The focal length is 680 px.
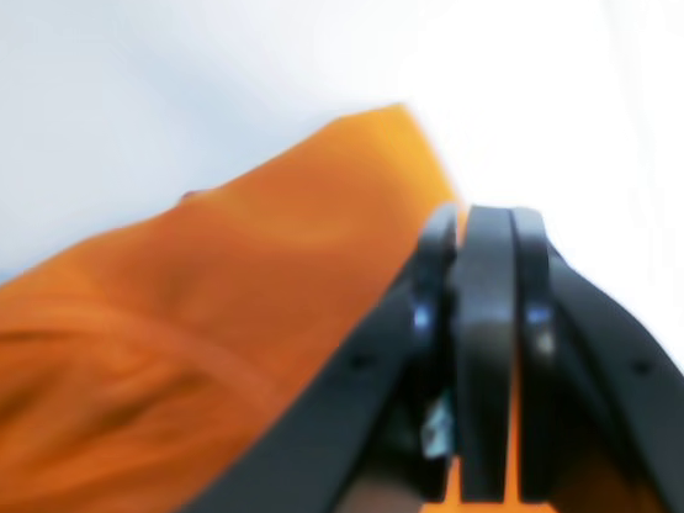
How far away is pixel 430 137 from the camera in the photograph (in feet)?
0.705

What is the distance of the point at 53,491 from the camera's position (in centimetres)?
25.7

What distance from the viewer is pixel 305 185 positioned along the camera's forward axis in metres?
0.226

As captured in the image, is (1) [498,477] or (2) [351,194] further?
(2) [351,194]

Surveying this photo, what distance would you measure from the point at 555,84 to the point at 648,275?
6.5cm

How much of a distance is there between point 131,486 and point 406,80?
16.5 centimetres

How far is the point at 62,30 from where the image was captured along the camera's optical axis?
0.255 metres

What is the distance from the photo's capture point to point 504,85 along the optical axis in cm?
20.7

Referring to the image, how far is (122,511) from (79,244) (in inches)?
3.60

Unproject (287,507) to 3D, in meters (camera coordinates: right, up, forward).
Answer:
(-0.005, -0.024, 0.065)

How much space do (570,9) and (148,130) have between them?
141mm

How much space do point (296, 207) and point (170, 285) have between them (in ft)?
0.161

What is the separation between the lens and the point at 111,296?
0.245 metres

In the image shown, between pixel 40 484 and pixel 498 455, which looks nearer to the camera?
pixel 498 455

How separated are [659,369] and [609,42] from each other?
15.1cm

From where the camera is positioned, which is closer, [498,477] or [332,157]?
[498,477]

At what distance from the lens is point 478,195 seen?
210 millimetres

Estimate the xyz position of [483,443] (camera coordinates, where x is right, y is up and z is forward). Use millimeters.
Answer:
(19, -25, 88)

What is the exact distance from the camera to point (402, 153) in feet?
0.709

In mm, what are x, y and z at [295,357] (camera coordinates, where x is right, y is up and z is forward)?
(-14, -33, 226)

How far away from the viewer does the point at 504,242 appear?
3.97 inches
